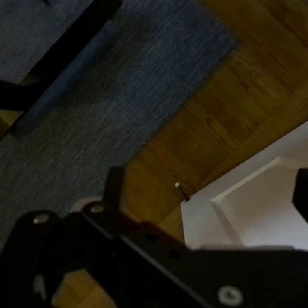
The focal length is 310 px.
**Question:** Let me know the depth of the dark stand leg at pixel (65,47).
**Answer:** Maybe 1.15 m.

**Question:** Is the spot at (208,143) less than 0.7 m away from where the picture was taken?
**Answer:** no

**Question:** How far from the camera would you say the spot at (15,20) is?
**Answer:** That's 1.27 m.

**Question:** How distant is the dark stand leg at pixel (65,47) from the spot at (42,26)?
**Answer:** Somewhere around 0.22 m.

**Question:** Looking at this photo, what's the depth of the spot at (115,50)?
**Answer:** I'd estimate 1.25 m.

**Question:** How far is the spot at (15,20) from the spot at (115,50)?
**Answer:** That's roughly 0.43 m.

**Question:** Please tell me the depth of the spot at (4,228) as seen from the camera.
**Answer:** The camera is 1.37 m from the spot at (4,228).

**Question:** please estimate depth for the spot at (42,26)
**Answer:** It's 1.27 m away.

